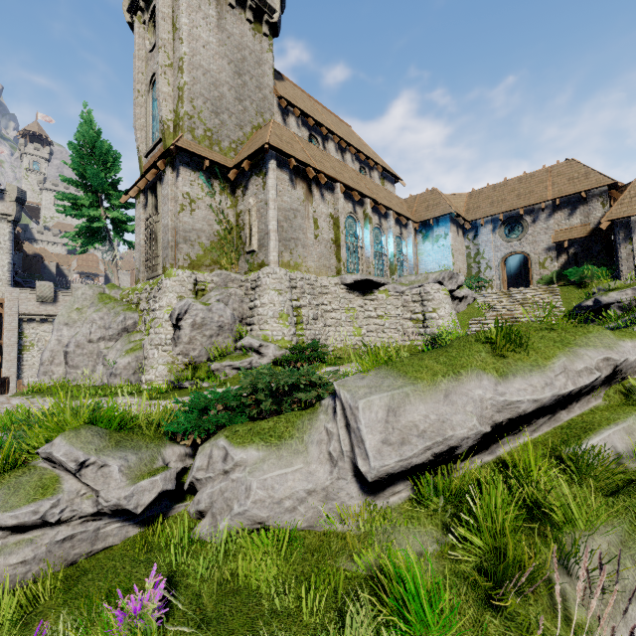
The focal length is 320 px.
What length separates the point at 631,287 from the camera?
13.8m

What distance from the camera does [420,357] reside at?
6.20 m

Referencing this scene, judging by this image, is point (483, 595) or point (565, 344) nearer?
point (483, 595)

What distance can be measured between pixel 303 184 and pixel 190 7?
34.1ft

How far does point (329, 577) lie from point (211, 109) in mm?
19810

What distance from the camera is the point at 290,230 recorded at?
16.0 metres

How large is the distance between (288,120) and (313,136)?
2529 mm

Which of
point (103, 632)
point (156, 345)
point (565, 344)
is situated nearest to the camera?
point (103, 632)

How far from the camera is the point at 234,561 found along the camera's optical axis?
15.8 feet

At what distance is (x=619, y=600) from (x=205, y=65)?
2287 centimetres

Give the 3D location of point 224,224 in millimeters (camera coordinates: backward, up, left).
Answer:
(-16688, 4928, 4928)

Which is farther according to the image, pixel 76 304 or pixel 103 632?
pixel 76 304

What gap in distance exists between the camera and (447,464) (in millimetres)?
5355

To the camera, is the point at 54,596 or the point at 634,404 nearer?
the point at 54,596

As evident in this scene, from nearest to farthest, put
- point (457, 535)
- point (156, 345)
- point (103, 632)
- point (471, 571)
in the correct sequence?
1. point (103, 632)
2. point (471, 571)
3. point (457, 535)
4. point (156, 345)

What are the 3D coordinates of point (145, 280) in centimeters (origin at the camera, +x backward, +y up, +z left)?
(-1778, 208, 964)

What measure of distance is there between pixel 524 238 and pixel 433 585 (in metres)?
25.5

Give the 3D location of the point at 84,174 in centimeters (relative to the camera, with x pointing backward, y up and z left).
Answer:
(-2112, 954, 1548)

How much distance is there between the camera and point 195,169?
51.6 feet

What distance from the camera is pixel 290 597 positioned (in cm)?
400

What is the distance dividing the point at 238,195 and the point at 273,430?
1449 cm

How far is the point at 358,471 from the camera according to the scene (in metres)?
5.17

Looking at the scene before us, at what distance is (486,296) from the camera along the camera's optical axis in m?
21.3
